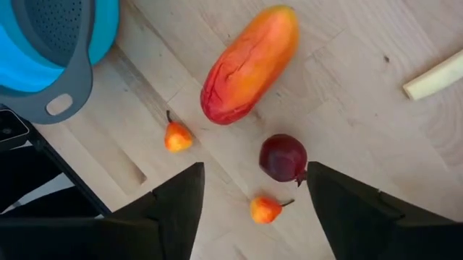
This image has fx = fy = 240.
Sweeping a ruler's edge top-to-bottom across the picture, which object does it meet first, the long orange-red fruit seen at (251, 63) or the dark red fruit seen at (283, 152)?
Answer: the long orange-red fruit
Suppose the image is a map with north at the top. Is the long orange-red fruit seen at (251, 63) north of the dark red fruit seen at (283, 152)?
Answer: yes
